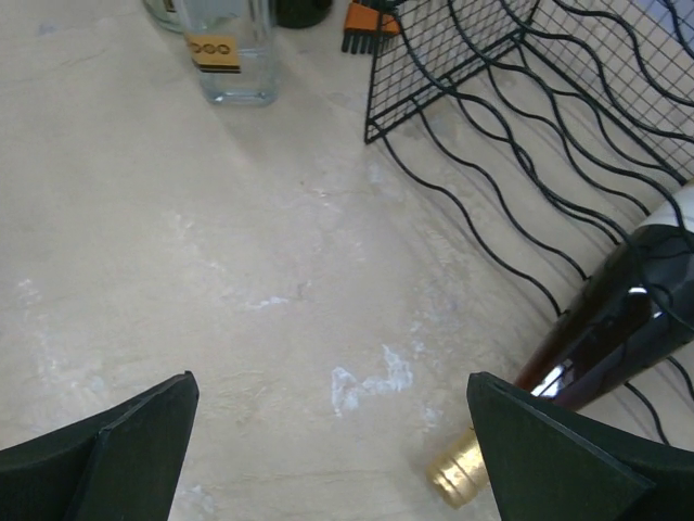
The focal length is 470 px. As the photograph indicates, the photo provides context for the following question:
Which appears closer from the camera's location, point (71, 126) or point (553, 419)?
point (553, 419)

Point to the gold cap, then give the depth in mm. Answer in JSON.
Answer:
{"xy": [458, 478], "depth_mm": 262}

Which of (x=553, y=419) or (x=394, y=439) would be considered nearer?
(x=553, y=419)

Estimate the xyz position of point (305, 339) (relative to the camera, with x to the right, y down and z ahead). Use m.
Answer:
(-0.030, 0.056, 0.332)

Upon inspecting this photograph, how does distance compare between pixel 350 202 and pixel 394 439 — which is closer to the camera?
pixel 394 439

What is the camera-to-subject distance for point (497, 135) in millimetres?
405

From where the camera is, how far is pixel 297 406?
0.32 metres

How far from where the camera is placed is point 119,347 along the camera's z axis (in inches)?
12.65

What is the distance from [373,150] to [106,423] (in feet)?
1.09

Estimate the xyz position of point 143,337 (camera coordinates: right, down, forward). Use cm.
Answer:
(-14.3, 5.4, 32.5)

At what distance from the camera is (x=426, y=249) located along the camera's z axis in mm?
364

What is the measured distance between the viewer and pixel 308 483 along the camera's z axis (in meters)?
0.30

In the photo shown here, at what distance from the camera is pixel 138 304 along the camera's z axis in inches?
13.13

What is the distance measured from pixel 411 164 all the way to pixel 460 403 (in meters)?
0.19

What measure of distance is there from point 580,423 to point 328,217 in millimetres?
289

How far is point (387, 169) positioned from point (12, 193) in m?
0.30

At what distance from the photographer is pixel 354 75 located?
42.3 centimetres

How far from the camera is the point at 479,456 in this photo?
0.27 meters
